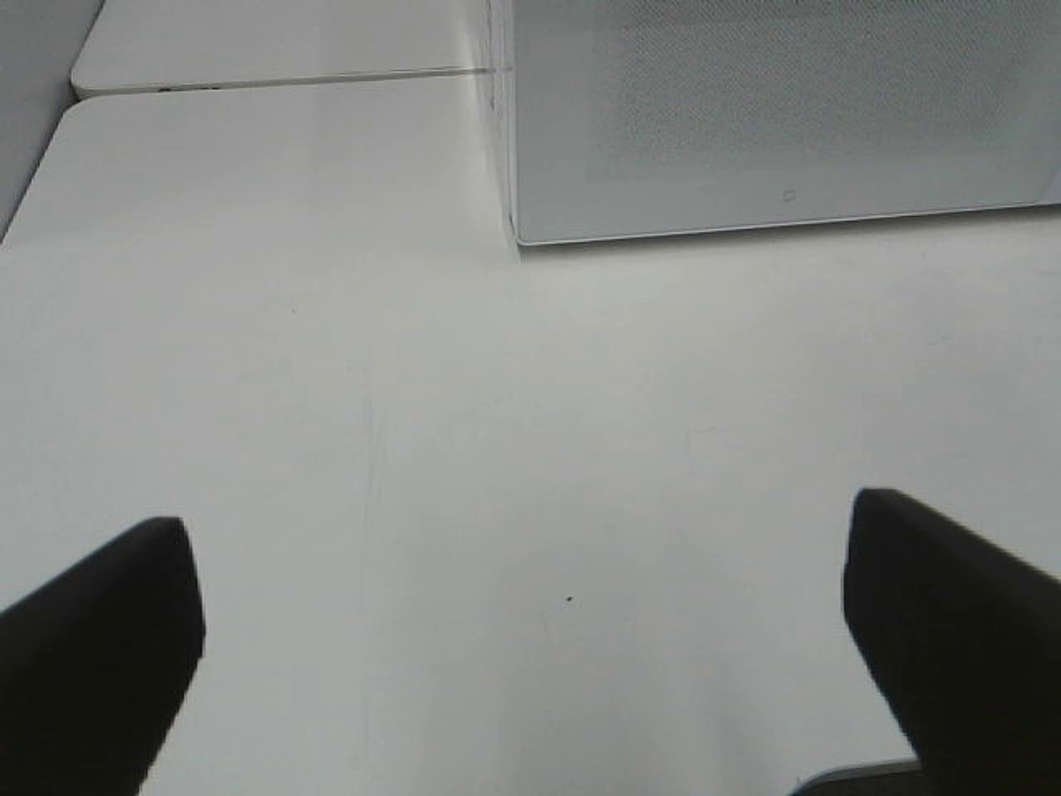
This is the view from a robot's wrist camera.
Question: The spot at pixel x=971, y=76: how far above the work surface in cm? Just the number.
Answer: 11.6

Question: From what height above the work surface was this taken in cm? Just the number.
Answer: 37.2

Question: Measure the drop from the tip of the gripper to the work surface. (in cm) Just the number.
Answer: 26.0

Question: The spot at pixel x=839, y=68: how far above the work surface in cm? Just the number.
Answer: 12.7

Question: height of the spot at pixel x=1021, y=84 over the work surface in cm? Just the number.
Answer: 10.9

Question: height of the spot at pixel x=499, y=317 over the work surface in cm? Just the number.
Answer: 0.0

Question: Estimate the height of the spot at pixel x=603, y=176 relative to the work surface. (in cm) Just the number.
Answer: 6.9

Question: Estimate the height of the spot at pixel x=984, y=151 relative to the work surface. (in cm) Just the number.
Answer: 6.2

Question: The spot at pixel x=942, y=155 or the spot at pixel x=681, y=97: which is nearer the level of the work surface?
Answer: spot at pixel x=942, y=155

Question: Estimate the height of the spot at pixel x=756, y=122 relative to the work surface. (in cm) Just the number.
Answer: 9.7

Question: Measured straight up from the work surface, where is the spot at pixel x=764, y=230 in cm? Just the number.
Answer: 0.0

